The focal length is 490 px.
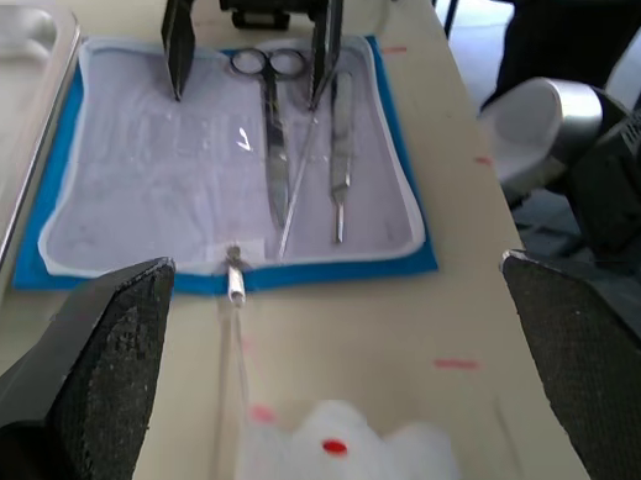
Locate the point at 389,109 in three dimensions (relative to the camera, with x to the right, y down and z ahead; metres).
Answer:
(0.038, -0.072, 0.267)

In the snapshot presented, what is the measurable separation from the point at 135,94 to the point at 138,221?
3.38 inches

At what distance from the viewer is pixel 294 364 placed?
193 millimetres

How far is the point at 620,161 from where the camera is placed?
0.351 metres

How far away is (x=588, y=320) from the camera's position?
3.03 inches

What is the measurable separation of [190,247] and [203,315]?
0.030m

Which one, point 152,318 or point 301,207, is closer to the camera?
point 152,318

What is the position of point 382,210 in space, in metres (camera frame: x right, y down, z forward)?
(0.028, -0.014, 0.228)

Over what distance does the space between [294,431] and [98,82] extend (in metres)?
0.205

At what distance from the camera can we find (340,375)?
0.191 m

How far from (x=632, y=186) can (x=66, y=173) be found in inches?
13.97

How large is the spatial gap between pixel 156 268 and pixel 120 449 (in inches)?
1.27

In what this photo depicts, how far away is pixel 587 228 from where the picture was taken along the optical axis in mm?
375

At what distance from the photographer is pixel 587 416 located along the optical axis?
77 millimetres

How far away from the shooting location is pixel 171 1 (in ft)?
0.850

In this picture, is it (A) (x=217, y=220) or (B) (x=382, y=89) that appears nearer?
(A) (x=217, y=220)

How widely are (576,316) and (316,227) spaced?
0.483 ft

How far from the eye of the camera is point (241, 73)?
275 millimetres

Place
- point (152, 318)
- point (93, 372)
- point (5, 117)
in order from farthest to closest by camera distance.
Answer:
1. point (5, 117)
2. point (152, 318)
3. point (93, 372)

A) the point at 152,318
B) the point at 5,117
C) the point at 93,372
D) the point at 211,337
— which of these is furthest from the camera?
the point at 5,117

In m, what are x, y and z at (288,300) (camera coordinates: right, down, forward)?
(-0.014, 0.025, 0.206)

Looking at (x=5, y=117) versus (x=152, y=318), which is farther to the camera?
(x=5, y=117)

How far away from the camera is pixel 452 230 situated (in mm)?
229
